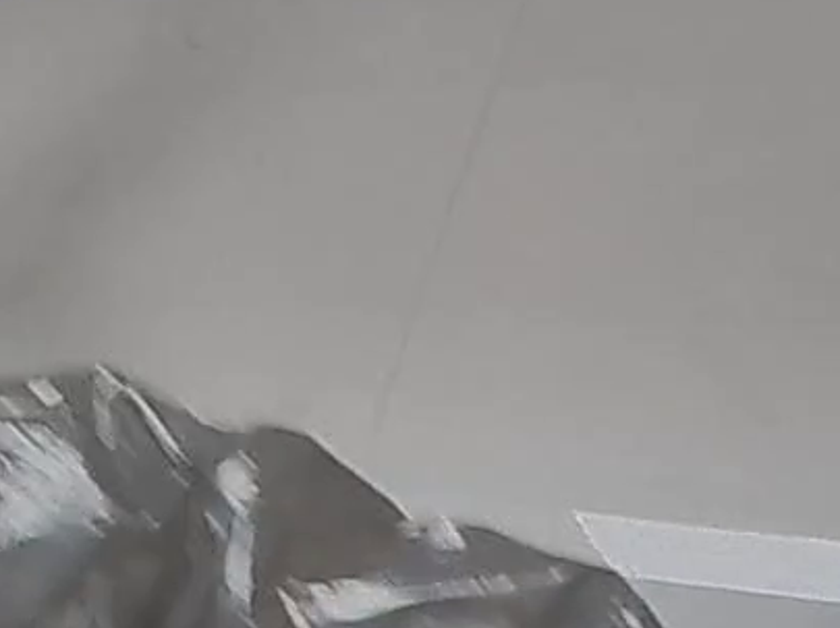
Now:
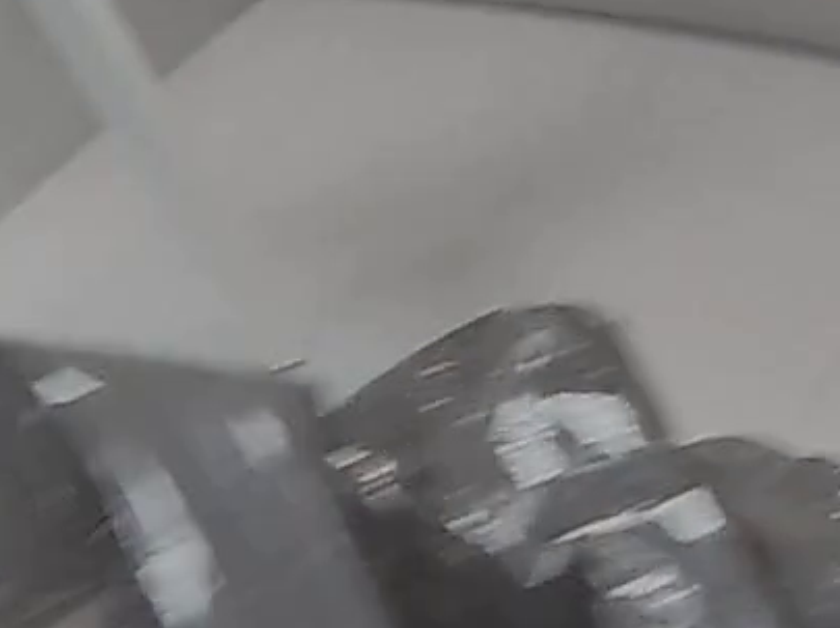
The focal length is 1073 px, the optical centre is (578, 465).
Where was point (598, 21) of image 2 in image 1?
out of view
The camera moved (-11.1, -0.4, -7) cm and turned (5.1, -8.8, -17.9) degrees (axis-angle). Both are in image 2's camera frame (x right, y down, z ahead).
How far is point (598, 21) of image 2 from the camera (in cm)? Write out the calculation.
In image 1: out of view, so can't triangulate
Estimated depth ≈ 89.4 cm
